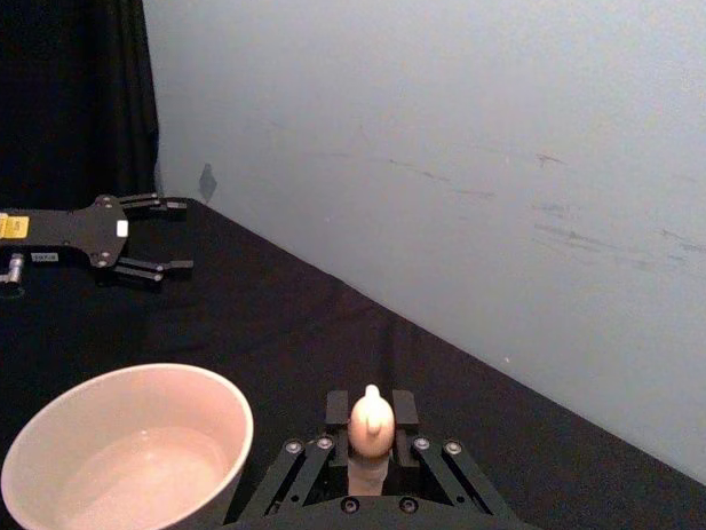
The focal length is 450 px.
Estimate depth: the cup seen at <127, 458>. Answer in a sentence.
The distance between the lens and the cup seen at <127, 458> is 12.0 inches.
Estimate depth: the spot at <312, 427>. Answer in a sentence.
The distance between the lens and the spot at <312, 427> is 14.7 inches.
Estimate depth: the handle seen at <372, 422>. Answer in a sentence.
The distance between the lens and the handle seen at <372, 422> is 5.7 inches.
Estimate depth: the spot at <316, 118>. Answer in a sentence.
The distance between the lens and the spot at <316, 118> is 23.1 inches.
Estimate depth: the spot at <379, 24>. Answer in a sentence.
The distance between the lens and the spot at <379, 24> is 18.9 inches.
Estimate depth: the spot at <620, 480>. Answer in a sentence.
The distance between the lens and the spot at <620, 480> is 13.7 inches.
